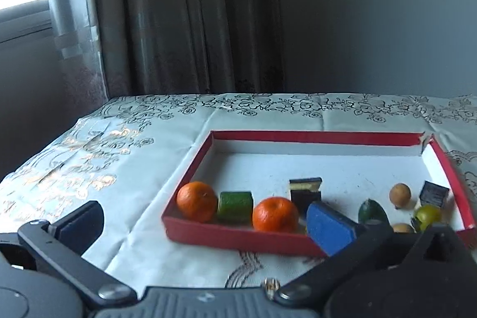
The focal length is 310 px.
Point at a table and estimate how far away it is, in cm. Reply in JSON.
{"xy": [140, 131], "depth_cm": 54.5}
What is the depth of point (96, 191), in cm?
39.1
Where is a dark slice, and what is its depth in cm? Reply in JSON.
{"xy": [306, 184], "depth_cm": 30.3}
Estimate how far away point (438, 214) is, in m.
0.229
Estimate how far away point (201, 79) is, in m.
0.975
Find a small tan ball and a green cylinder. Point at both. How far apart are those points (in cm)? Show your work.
Small tan ball: pixel (399, 195), depth ≈ 28.1 cm
Green cylinder: pixel (235, 206), depth ≈ 29.8 cm
Offset across the image ≈ 18.0 cm
Depth offset = 29.8 − 28.1 = 1.7 cm
Total distance = √(offset across the image² + depth offset²) = √(18.0² + 1.7²) = 18.1 cm
